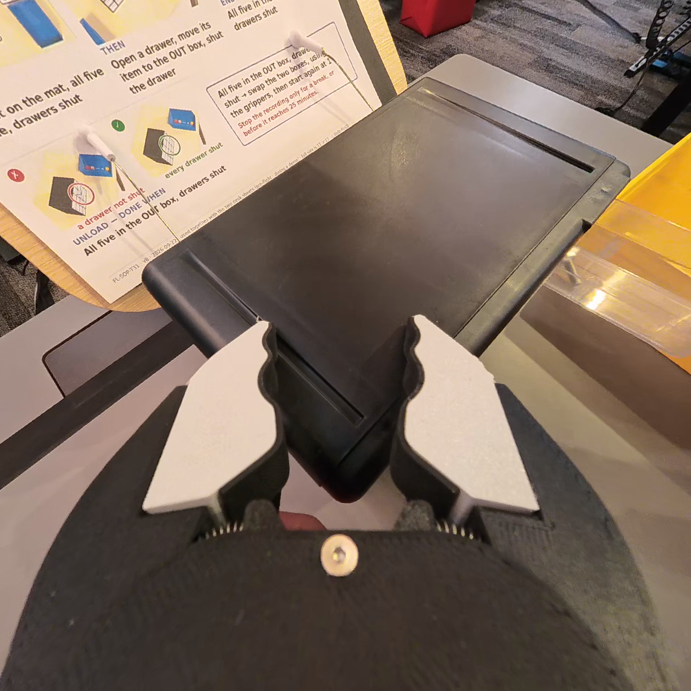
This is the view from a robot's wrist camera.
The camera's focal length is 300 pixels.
Could you figure out which of the point at (x=469, y=110) and the point at (x=422, y=247) is farther away?

the point at (x=469, y=110)

Could you work out the distance between the point at (x=61, y=670) and the point at (x=34, y=412)? (Unit: centimeters)

44.4 centimeters

Between the point at (x=34, y=412) and the point at (x=385, y=47), what's closest to the camera?

the point at (x=385, y=47)

i need the depth for the point at (x=552, y=56)
(Unit: centimeters)

195.4 centimeters

Say whether the point at (x=283, y=393) is located less than 30 centimeters from the camera that shot this. (Y/N)

Y

What's the camera's distance to the point at (x=61, y=670)? (Unit: centimeters)

3.8 centimeters

